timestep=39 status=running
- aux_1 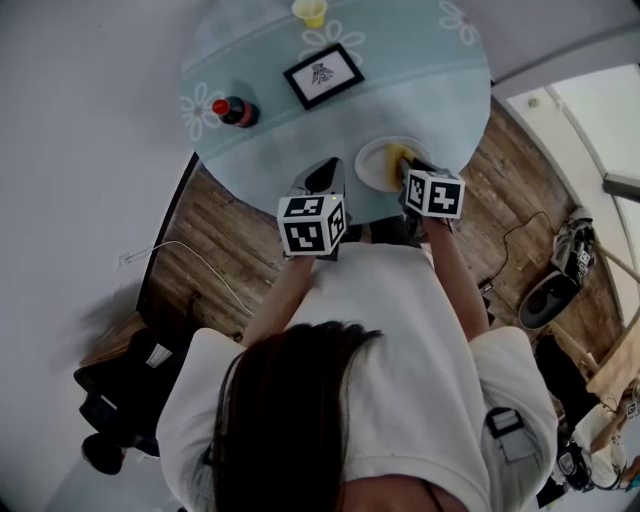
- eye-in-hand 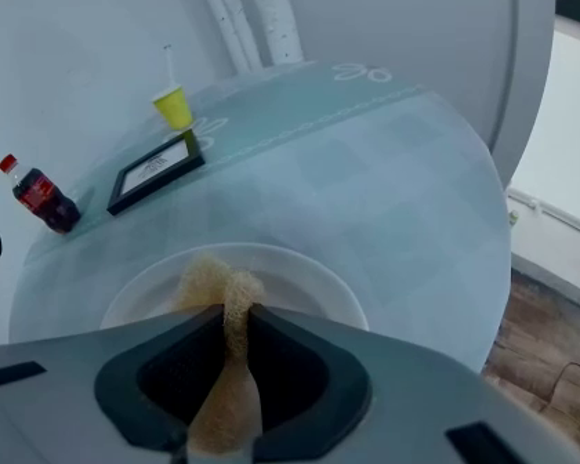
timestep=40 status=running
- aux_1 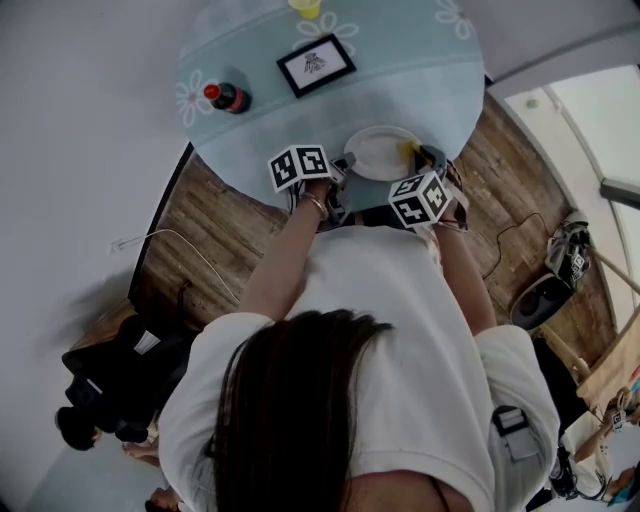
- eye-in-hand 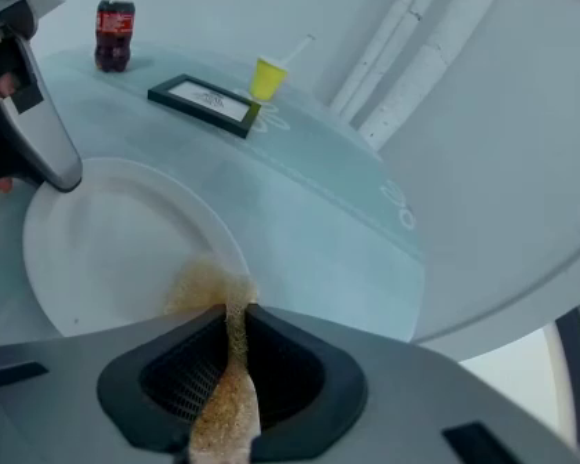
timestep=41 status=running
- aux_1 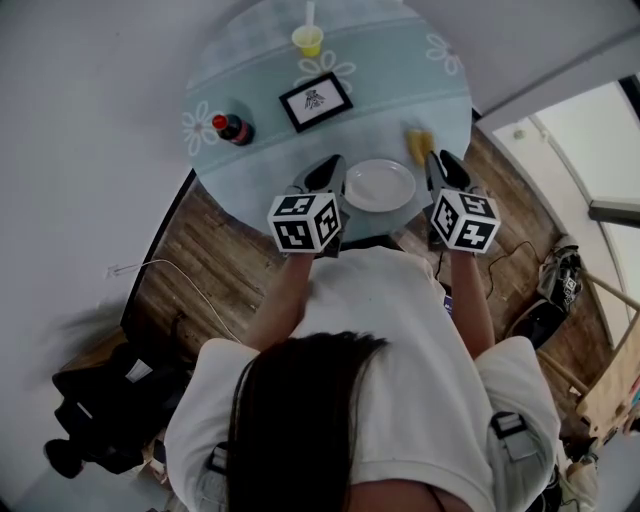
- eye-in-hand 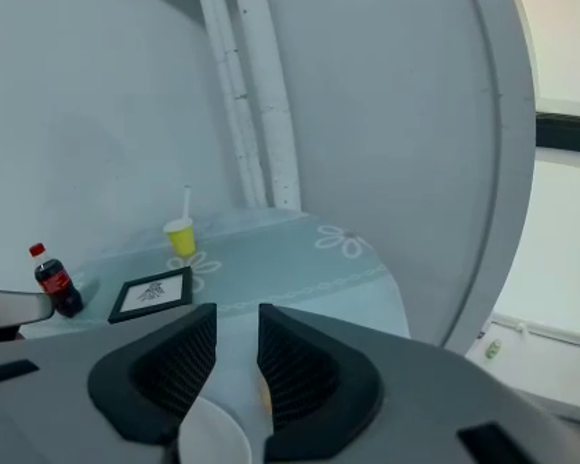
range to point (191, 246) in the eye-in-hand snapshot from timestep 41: 0.457m
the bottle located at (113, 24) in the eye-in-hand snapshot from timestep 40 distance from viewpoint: 0.138m
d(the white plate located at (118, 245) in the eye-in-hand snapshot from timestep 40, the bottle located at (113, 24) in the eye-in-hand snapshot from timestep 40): 0.333m
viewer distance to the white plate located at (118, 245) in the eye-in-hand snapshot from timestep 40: 0.108m
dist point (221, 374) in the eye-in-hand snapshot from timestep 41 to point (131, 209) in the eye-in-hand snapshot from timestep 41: 0.754m
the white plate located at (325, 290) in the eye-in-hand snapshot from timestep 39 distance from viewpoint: 0.117m
